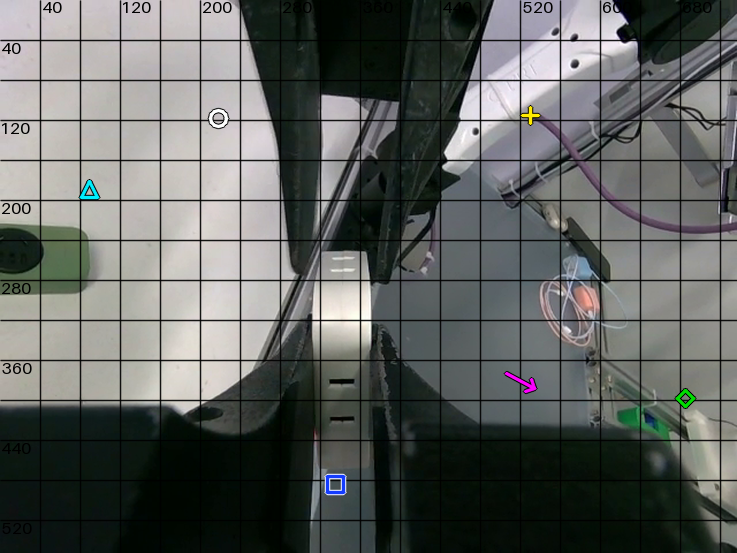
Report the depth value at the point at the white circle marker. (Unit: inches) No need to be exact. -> Seen from the camera, the point at the white circle marker lies at a depth of 21 inches.
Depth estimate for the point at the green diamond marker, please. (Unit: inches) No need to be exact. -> In this image, the depth of the point at the green diamond marker is roughly 60 inches.
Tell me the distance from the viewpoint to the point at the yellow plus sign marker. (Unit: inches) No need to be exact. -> In camera coordinates, the point at the yellow plus sign marker has a depth of 17 inches.
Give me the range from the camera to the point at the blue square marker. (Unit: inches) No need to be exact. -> Relative to the camera, the point at the blue square marker sits at a depth of 16 inches.
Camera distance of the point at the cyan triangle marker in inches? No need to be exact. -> Looking through the camera, the point at the cyan triangle marker is about 16 inches away.
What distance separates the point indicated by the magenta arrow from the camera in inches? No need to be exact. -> Looking through the camera, the point indicated by the magenta arrow is about 26 inches away.
